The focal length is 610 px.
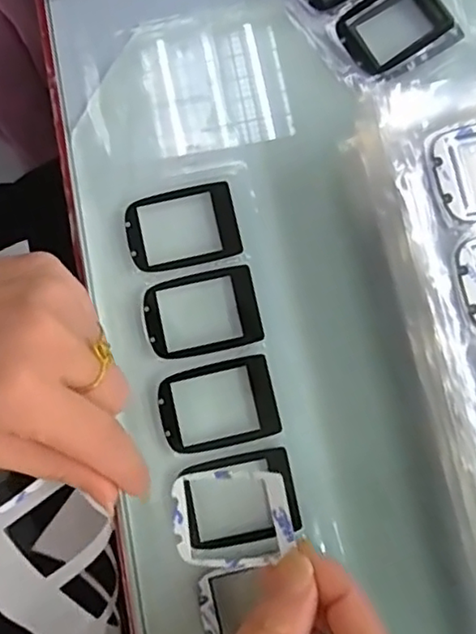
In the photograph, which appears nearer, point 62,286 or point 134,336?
point 62,286

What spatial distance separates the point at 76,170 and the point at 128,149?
27 millimetres

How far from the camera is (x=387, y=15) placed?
0.286m

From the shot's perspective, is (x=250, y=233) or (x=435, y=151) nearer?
(x=435, y=151)

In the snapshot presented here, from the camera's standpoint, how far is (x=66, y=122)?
282 mm

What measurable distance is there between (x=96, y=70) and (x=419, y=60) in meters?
0.158

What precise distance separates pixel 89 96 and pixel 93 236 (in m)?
0.070

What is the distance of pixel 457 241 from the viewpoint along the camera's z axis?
0.225m

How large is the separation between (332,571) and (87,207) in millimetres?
182

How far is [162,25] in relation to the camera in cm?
28.7

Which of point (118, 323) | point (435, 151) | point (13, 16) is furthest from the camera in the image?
point (13, 16)

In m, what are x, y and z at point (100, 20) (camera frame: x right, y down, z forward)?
(-0.069, -0.148, 0.284)

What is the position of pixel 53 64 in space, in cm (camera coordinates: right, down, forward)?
(-9.3, -12.7, 28.6)

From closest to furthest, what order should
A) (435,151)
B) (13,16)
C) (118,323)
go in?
1. (435,151)
2. (118,323)
3. (13,16)

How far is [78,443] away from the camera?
0.227m

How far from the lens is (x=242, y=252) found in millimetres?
281

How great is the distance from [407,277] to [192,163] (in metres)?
0.112

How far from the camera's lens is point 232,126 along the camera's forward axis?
28.3 cm

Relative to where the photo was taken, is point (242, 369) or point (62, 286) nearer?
point (62, 286)

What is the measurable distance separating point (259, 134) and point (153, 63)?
0.208 ft

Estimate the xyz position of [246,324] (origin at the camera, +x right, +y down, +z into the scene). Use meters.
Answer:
(0.003, 0.002, 0.283)

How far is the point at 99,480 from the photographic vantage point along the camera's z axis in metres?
0.246

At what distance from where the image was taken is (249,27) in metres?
0.284
